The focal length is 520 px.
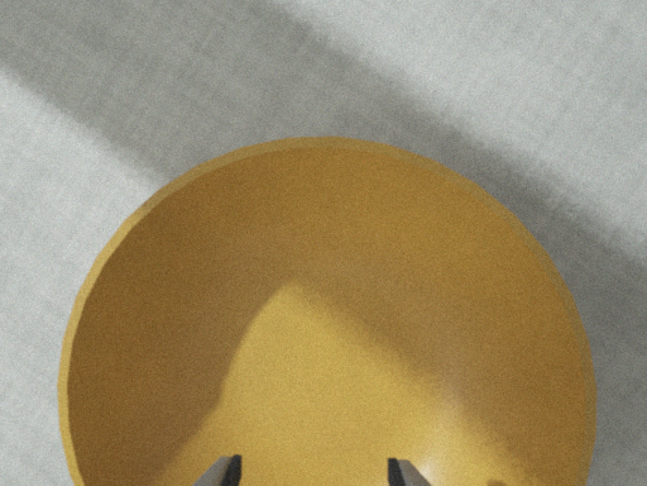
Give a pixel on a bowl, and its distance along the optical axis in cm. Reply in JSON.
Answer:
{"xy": [325, 330], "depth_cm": 18.7}

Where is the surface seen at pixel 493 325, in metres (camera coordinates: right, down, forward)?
(0.055, 0.027, 0.169)

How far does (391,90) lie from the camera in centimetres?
18.4

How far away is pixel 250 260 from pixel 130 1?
0.103 meters

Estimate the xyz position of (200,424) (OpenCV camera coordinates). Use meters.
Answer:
(-0.044, 0.065, 0.186)

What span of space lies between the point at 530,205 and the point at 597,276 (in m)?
0.034

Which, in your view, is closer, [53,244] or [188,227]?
[188,227]

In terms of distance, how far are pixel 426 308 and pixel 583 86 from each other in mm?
93

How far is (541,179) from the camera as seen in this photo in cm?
18.3

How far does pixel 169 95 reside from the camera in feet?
0.622

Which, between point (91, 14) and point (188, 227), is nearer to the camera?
point (188, 227)

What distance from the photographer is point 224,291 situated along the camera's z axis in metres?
0.185

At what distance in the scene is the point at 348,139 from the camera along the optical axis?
143 mm

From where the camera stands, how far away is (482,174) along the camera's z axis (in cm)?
18.4

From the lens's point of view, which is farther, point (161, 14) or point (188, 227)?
point (161, 14)

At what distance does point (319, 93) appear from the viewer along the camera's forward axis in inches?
7.31

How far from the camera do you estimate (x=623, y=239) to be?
7.16 inches

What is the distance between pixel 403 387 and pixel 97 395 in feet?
0.334
